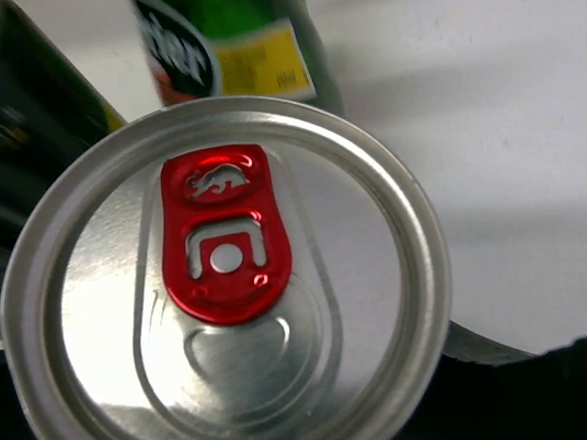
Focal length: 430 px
Q1. For this image, is the silver can at <226, 294> less than 3.5 centimetres away from the camera? Return a boolean.
A1. False

Q2. For this image, is the spot at pixel <103, 108> less than 6 centimetres away from the camera? Return a boolean.
A2. False

Q3. For this image, is the spot at pixel <313, 74> less than 7 centimetres away from the camera? Return a boolean.
A3. False

